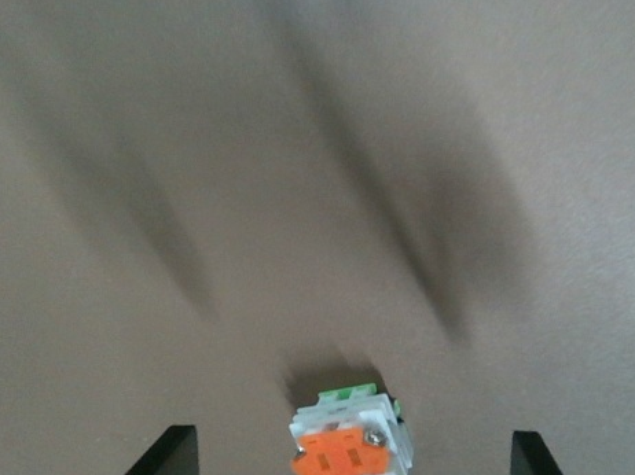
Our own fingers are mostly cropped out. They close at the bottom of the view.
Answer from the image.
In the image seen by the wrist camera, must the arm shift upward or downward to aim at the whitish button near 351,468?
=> Down
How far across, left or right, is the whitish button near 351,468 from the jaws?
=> 0.3 cm to the left
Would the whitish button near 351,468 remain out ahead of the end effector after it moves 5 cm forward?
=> Nope
